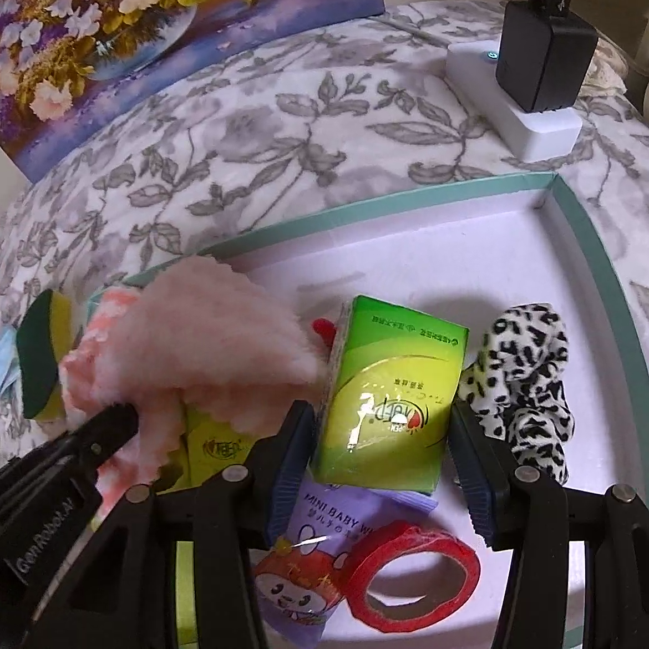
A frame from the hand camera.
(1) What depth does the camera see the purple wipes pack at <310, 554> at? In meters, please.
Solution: Close to 0.111 m.
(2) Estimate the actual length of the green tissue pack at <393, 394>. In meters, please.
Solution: It comes to about 0.062 m.
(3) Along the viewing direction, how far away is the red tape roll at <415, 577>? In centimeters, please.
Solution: The red tape roll at <415, 577> sits about 12.7 cm away.
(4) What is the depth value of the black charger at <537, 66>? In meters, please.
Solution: Maybe 0.132 m.
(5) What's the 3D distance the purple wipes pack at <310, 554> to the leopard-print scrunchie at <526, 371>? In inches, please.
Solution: They're about 4.4 in apart.
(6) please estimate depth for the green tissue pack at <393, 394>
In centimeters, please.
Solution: The green tissue pack at <393, 394> sits about 10.8 cm away.
